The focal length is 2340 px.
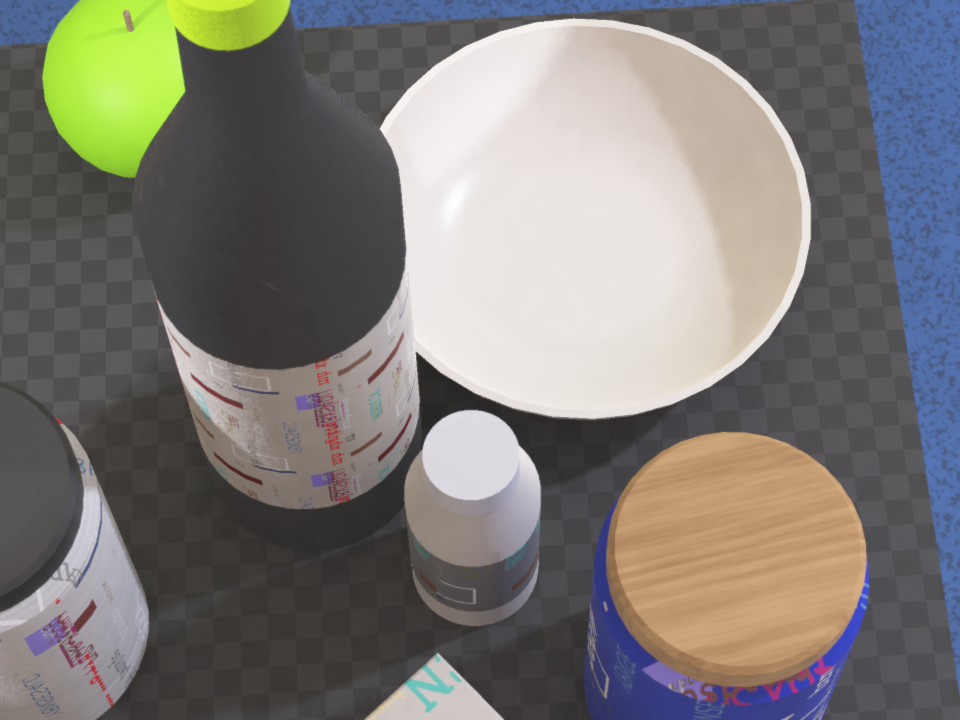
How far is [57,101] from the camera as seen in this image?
2.736 ft

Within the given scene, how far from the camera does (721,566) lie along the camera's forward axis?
668mm

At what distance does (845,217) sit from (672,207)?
0.211ft

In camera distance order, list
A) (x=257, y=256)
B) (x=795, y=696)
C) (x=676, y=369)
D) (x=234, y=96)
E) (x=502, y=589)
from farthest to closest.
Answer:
(x=676, y=369) → (x=502, y=589) → (x=795, y=696) → (x=257, y=256) → (x=234, y=96)

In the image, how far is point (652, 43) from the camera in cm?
85.7

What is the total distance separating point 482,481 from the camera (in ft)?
2.347

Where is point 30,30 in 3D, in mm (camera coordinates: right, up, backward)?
(-370, 272, -1927)

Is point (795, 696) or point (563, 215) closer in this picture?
point (795, 696)

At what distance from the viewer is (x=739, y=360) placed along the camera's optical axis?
799 mm

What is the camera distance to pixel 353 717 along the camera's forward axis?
787 mm

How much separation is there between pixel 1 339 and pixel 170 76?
0.379 ft

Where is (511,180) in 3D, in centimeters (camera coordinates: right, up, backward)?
(1.2, 6.7, -86.9)

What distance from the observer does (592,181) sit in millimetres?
868

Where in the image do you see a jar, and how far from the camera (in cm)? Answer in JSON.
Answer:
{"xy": [725, 586], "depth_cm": 66.6}

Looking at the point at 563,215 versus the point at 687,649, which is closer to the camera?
the point at 687,649

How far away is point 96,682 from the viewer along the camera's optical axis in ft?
2.485

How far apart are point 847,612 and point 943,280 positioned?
1.193 metres

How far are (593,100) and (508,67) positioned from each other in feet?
0.114
